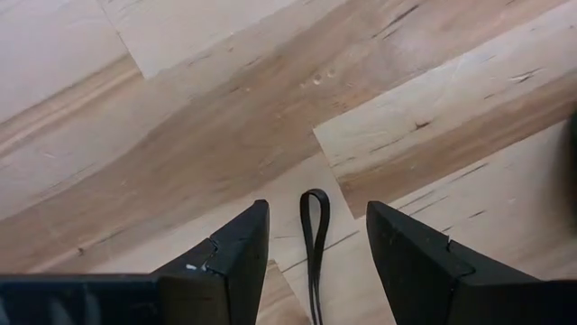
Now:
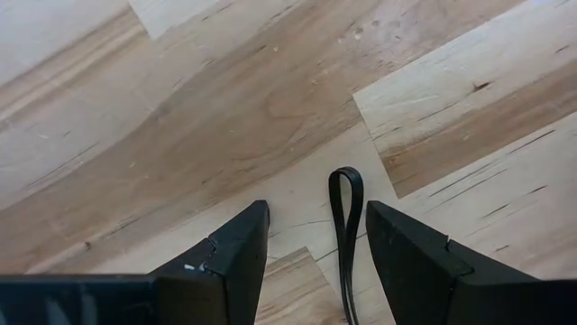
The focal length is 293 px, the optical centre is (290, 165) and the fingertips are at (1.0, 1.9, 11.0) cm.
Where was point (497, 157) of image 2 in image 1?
[439, 185]
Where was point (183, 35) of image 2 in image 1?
[172, 76]
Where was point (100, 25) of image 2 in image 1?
[104, 66]
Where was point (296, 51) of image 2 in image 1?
[265, 92]
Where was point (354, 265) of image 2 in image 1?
[321, 276]
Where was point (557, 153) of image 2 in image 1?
[491, 183]
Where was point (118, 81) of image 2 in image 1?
[116, 111]
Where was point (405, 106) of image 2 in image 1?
[358, 140]
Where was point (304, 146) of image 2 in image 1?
[271, 171]
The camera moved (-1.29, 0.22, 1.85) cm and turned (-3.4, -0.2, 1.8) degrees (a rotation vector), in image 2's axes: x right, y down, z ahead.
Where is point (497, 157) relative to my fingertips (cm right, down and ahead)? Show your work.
In image 1: (439, 185)
Lens distortion: small
Corrected for the turn = (439, 185) rotated by (3.4, 0.2, -1.8) degrees = (440, 163)
Shift in x = 440 - 497 = -57 px
Pixels from centre = 440 - 290 = 150 px
Depth = (focal length × move right - pixels from centre × move ahead) / shift = (293 × (-1.29) - 150 × 1.85) / (-57) = (-377.97 - 277.5) / (-57) = -655.47 / (-57) = 11.5 cm
Right of the camera = (x - centre x) × depth / focal length = (497 - 290) × 11.5 / 293 = 8.1 cm
Down from the camera = (y - centre y) × depth / focal length = (157 - 165) × 11.5 / 293 = -0.3 cm
From the fingertips = (right, down, depth) - fingertips = (8.1, -0.3, 11.5) - (1.0, 1.9, 11.0) = (7.1, -2.2, 0.5) cm
Is that point where the fingertips would close? no
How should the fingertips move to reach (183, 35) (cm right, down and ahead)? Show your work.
In image 1: (172, 76)
Lens distortion: small
Corrected for the turn = (172, 76) rotated by (3.4, 0.2, -1.8) degrees = (168, 61)
Shift in y = 61 - 35 = 26 px
Pixels from centre = 61 - 165 = -104 px
Depth = (focal length × move down - pixels from centre × move ahead) / shift = (293 × 0.22 - (-104) × 1.85) / 26 = (64.46 - (-192.4)) / 26 = 256.86 / 26 = 9.9 cm
Right of the camera = (x - centre x) × depth / focal length = (183 - 290) × 9.9 / 293 = -3.6 cm
Down from the camera = (y - centre y) × depth / focal length = (35 - 165) × 9.9 / 293 = -4.4 cm
From the fingertips = (right, down, depth) - fingertips = (-3.6, -4.4, 9.9) - (1.0, 1.9, 11.0) = (-4.6, -6.3, -1.1) cm
Is that point where the fingertips would close? no
